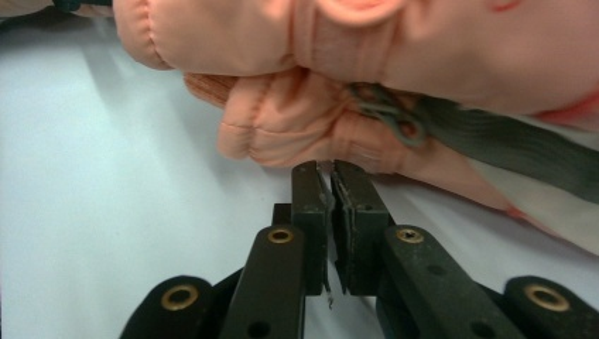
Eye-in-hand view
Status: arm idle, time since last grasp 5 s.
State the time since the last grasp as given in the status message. The time since the last grasp is 5 s.
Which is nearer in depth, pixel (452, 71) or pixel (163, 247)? pixel (452, 71)
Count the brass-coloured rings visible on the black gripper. Four
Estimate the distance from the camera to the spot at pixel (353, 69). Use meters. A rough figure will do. 0.09
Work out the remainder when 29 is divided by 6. 5
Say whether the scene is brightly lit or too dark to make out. Brightly lit
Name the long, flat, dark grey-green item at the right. A fabric strap
